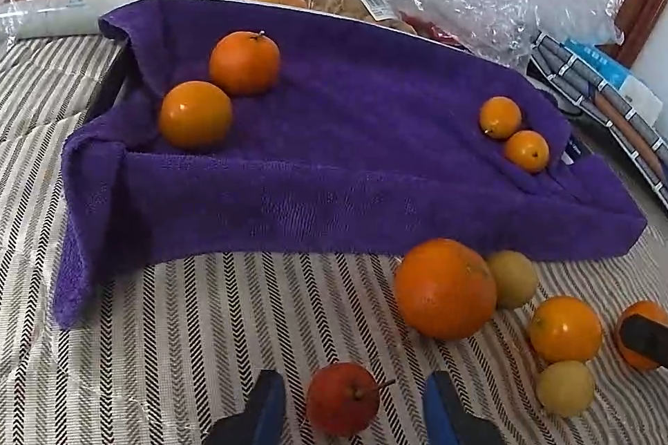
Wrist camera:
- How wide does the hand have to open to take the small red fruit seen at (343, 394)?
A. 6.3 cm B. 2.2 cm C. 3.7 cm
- B
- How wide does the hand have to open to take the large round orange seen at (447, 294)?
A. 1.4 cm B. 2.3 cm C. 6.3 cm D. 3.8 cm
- D
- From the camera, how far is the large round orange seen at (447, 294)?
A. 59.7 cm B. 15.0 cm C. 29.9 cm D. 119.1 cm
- B
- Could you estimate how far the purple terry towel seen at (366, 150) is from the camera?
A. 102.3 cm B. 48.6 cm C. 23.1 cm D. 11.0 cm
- C
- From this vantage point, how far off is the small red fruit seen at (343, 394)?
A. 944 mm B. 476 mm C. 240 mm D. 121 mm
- D
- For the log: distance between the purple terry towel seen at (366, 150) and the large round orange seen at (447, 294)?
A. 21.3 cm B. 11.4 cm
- B
